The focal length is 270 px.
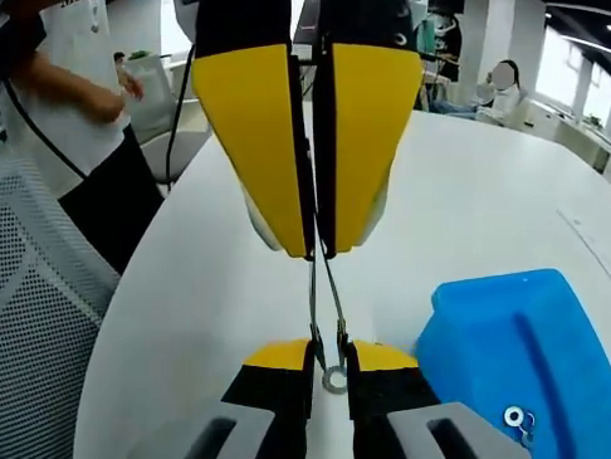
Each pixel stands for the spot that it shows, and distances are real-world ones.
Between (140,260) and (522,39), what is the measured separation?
4719mm

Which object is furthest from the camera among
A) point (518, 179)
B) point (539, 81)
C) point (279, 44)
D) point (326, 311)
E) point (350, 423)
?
point (539, 81)

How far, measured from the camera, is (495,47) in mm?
2491

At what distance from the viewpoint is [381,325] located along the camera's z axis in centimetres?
17.3

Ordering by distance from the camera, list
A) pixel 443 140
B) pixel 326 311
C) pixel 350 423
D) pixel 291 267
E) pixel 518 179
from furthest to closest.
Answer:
pixel 443 140, pixel 518 179, pixel 291 267, pixel 326 311, pixel 350 423

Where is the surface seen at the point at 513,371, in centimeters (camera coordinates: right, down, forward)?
(14.3, 10.4, 12.5)

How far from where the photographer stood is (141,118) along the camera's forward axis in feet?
3.923

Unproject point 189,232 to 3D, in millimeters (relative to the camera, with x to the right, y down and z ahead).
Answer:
(-116, 3, 248)

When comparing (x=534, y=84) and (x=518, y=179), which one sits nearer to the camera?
(x=518, y=179)

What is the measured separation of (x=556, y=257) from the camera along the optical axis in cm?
21.0

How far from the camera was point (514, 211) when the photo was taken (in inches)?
10.89

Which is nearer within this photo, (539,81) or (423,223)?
(423,223)

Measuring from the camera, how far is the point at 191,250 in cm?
22.8

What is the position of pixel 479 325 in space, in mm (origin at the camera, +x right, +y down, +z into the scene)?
(126, 73, 157)

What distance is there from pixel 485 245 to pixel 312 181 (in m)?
0.252

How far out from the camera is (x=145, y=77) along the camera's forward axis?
112.3 cm

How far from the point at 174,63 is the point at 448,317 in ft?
14.740

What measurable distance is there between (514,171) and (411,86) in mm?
499

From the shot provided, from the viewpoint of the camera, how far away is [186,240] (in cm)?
23.8

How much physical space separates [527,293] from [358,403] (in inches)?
6.51

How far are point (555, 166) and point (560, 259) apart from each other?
43.2 centimetres

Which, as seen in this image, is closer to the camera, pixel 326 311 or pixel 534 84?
pixel 326 311

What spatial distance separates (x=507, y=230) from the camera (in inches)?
9.78
